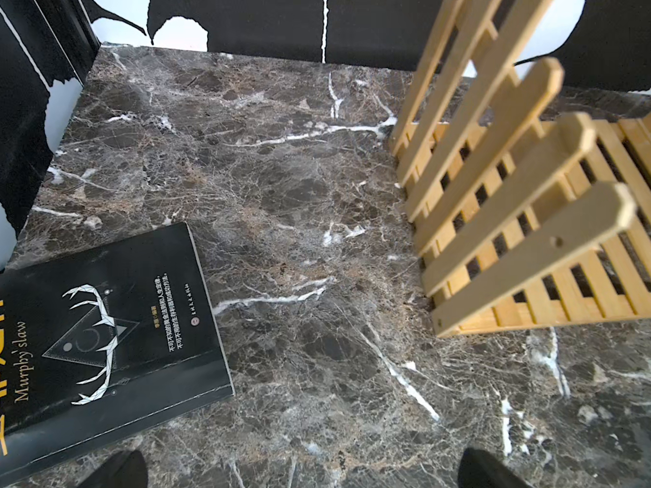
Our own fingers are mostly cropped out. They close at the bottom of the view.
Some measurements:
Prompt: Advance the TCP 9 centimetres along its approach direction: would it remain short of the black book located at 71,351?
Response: yes

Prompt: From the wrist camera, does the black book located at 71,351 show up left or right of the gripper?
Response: left

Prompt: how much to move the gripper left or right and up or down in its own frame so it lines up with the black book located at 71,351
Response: 17.2 centimetres left, 6.9 centimetres down

